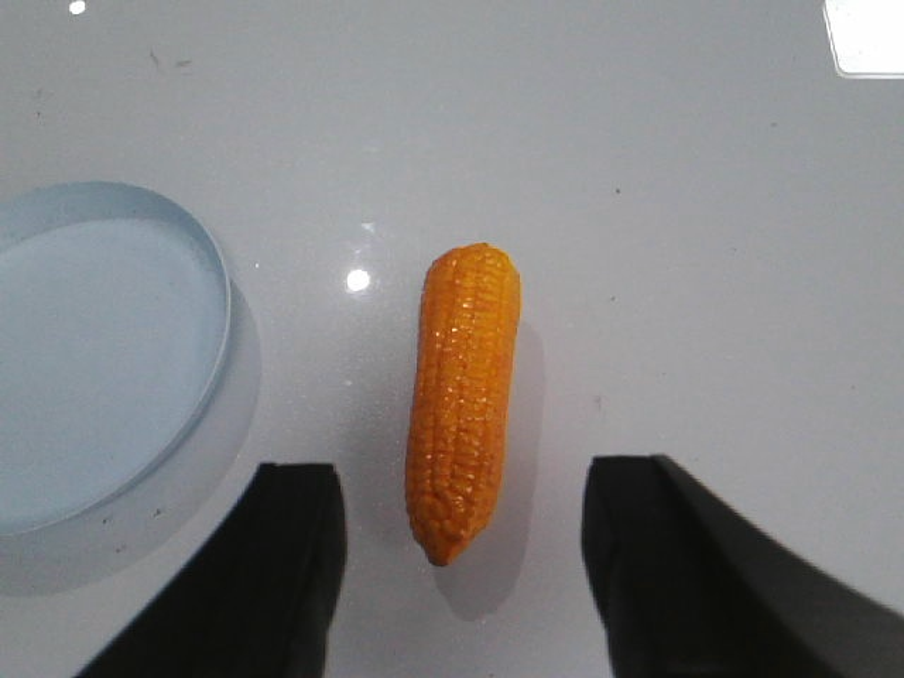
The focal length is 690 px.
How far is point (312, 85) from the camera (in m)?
0.42
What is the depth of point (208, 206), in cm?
38.6
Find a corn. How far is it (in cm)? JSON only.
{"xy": [472, 286], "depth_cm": 29.4}
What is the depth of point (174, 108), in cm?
42.3
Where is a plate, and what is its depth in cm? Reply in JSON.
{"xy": [115, 281], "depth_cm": 36.5}
